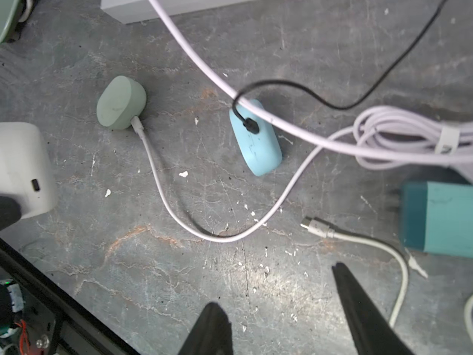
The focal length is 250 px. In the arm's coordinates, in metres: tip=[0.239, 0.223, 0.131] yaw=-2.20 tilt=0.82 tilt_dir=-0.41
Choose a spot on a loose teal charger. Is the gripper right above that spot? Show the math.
Loose teal charger: pixel (444, 219)
Where the gripper would land: (309, 286)
Gap right in the picture ≈ 0.094 m
Gap up in the picture ≈ 0.042 m
Picture right, in the arm's axes = (cos(yaw), sin(yaw)) = (cos(-2.20), sin(-2.20)) = (-0.589, -0.808)
Picture up, in the arm's axes = (-sin(yaw), cos(yaw)) = (0.808, -0.589)
Move = gap right * picture right + gap up * picture up = 0.094 * (-0.589, -0.808) + 0.042 * (0.808, -0.589) = (-0.021, -0.101) m
Goal = tip + move = (0.239, 0.223) + (-0.021, -0.101) = (0.218, 0.122) m
Distance to move = sqrt((-0.021)^2 + (-0.101)^2) = 0.103 m
Lined up (within 0.02 m)? 0.103 >= 0.02, so no
